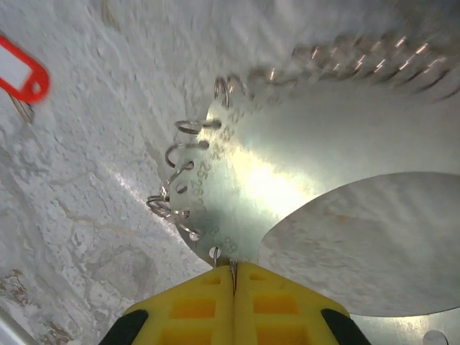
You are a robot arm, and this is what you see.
**Please tell me the depth of the red-tagged key as seen from the camera. Give it in centimeters. Just the number.**
14.7

**Which way is the red-tagged key from the gripper, left or right?**
left

